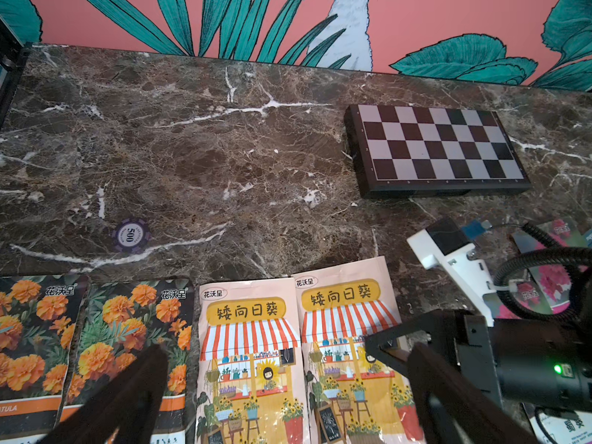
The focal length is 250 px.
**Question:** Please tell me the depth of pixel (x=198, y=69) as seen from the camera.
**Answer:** 393 mm

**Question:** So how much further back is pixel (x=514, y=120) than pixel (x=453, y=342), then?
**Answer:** 306 mm

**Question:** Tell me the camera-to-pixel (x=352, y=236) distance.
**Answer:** 345 mm

